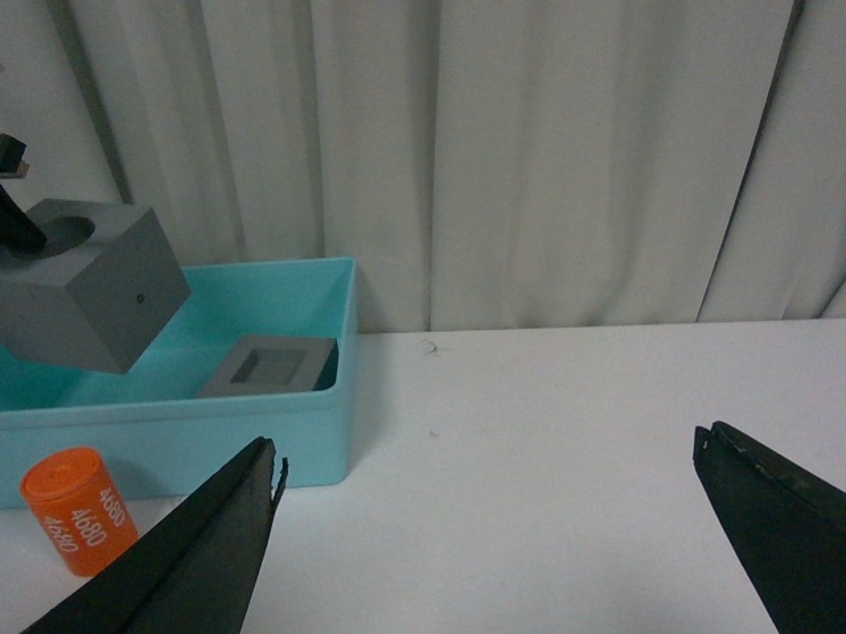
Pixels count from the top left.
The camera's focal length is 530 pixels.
- To bring the cylinder to the matte gray square-recessed cube near 262,363, should the robot move it toward the left or the right side of the image?
- right
- If the gripper's fingertips can travel only 20cm, is the blue box near 163,439 within reach? (yes/no)
- no
- Regarding the picture, is the cylinder down or up from the matte gray square-recessed cube near 262,363?
- down
